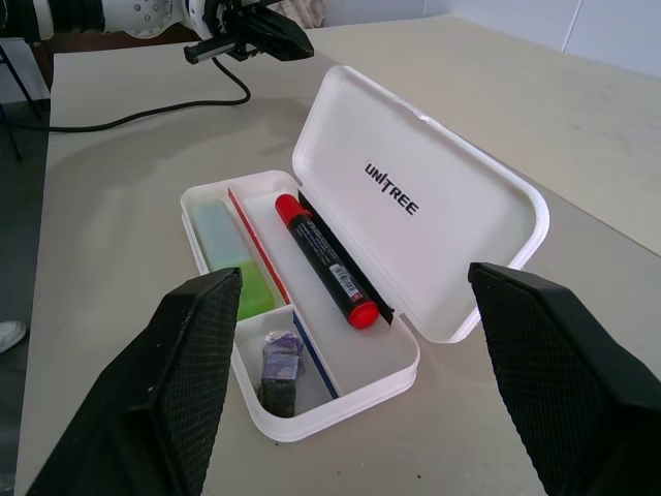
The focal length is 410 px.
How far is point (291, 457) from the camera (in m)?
0.18
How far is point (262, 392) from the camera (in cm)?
19.2
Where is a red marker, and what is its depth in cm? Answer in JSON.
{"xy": [358, 309], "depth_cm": 22.5}
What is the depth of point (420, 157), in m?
0.23
